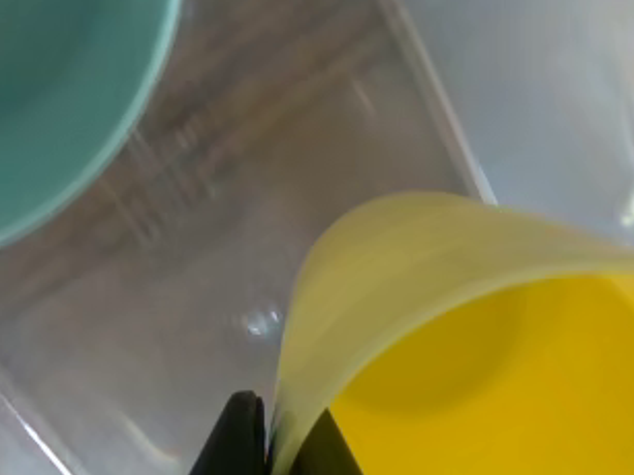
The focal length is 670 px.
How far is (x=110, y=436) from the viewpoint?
0.723 ft

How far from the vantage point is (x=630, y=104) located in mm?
215

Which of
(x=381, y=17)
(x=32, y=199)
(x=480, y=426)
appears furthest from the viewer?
(x=381, y=17)

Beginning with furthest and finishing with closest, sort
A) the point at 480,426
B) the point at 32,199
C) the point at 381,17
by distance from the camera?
the point at 381,17
the point at 480,426
the point at 32,199

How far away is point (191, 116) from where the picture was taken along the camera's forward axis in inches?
7.44

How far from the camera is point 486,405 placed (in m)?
0.160

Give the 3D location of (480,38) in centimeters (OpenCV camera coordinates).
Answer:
(4.8, -5.9, 19.8)

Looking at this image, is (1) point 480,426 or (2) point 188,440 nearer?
(1) point 480,426

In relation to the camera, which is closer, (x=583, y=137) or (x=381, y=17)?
(x=381, y=17)

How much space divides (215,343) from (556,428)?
4.27 inches

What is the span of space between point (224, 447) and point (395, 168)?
0.142 meters

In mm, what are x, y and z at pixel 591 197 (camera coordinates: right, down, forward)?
(90, -13, 224)

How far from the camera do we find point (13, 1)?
151mm

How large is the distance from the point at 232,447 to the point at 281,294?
5.39 inches

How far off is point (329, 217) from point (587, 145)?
0.086 metres

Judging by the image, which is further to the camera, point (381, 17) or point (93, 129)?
point (381, 17)

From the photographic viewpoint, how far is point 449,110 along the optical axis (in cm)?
20.3

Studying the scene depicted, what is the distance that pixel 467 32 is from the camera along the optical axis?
0.644 ft

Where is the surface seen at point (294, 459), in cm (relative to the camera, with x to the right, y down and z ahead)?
(-0.3, 2.5, 7.6)

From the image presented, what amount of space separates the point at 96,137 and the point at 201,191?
7.3 centimetres

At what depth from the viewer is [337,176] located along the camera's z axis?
8.02 inches

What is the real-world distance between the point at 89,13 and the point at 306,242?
0.306ft

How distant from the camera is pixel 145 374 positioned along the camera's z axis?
8.46 inches
